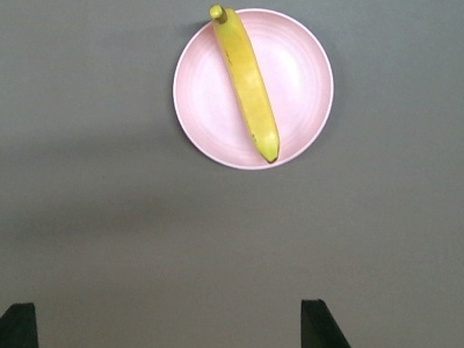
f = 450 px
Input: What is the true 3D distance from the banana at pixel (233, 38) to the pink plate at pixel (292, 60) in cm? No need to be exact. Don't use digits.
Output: Nine centimetres.
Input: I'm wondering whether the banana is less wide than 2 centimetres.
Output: Nope.
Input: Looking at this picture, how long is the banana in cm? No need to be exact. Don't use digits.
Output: Nineteen centimetres.
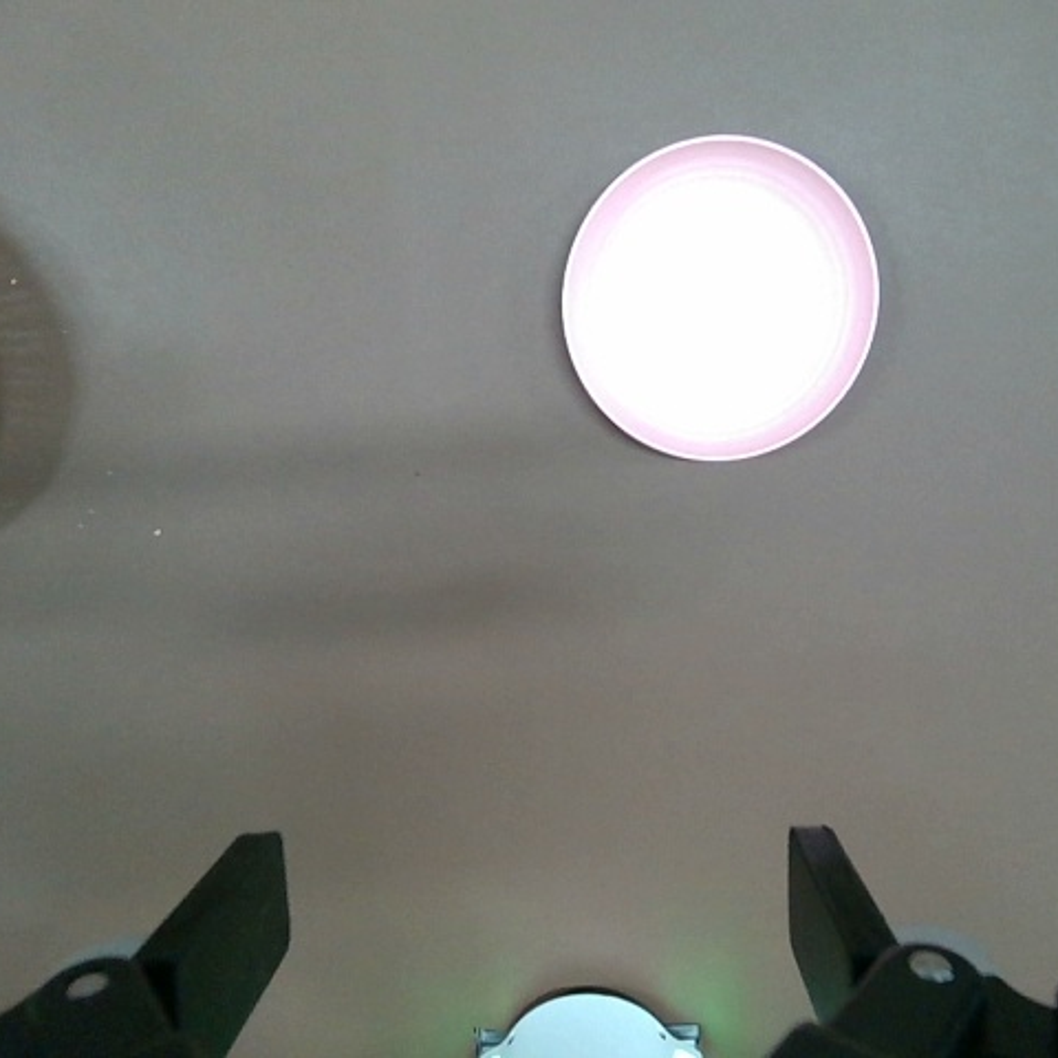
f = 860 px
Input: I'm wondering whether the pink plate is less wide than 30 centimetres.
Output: Yep.
